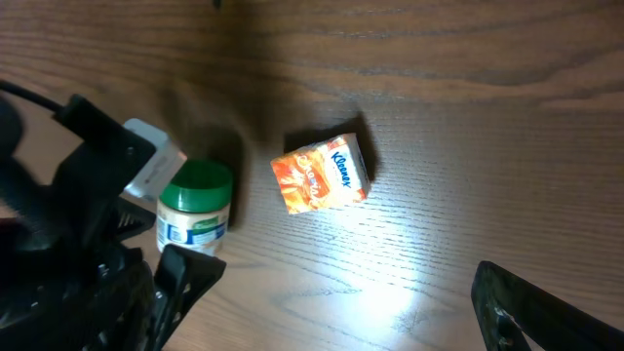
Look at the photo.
To crop this photo so the orange packet at pixel (x=322, y=176) stays in but the green-lidded jar is cut off, which side should I trim from, left or right?
left

On a slide of this picture viewed from its reverse side, which way from the green-lidded jar is the orange packet at pixel (x=322, y=176), right or left?
left

